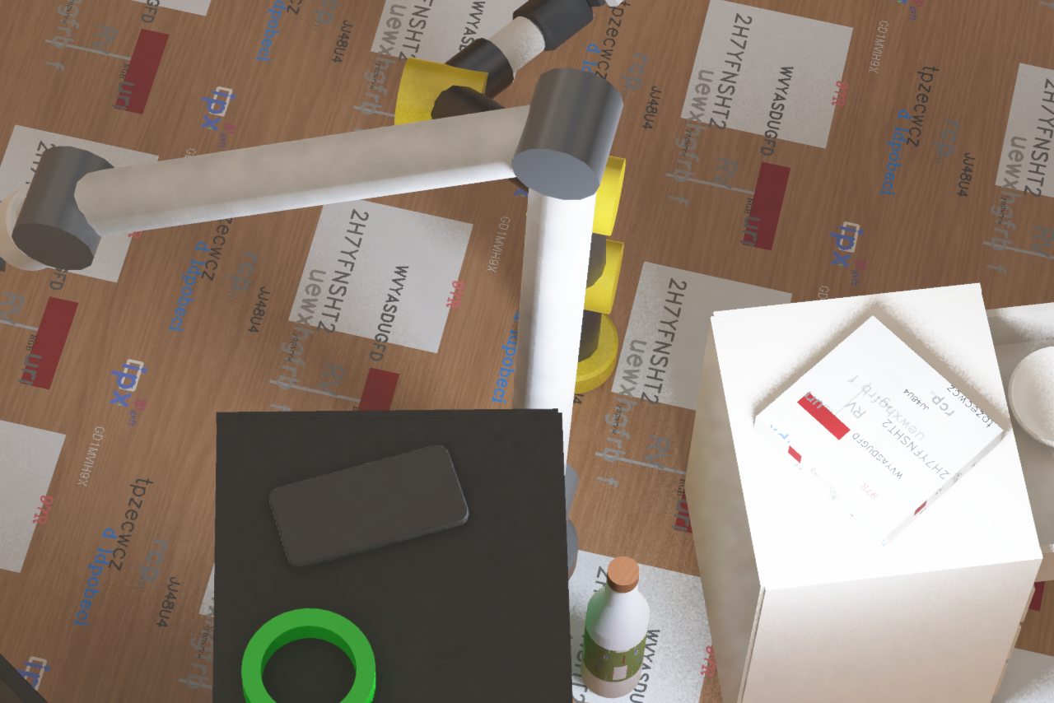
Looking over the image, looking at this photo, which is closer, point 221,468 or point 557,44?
point 221,468

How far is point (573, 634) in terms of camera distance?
3.605m

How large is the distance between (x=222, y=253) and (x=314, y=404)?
0.666 feet

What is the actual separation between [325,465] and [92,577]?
68.8cm

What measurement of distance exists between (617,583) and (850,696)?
0.277 m

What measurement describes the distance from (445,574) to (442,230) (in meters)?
0.921

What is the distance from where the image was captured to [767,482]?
3293mm

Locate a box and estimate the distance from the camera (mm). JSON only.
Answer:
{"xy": [878, 430], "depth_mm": 3291}

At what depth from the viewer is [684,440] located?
12.176 ft

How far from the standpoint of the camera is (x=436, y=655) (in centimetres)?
291.9

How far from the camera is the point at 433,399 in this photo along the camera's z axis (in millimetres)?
3725

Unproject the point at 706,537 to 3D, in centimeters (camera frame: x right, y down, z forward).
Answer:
(17.5, 18.3, 356.6)

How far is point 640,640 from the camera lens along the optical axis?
3.472 m

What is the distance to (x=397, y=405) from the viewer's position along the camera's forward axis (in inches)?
146.48

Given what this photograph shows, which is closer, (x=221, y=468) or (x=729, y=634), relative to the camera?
(x=221, y=468)

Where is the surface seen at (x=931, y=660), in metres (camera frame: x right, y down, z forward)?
(0.382, 0.292, 3.439)

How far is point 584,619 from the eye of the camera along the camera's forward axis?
11.852 feet

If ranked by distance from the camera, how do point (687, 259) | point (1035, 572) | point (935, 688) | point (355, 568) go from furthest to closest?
point (687, 259)
point (935, 688)
point (1035, 572)
point (355, 568)
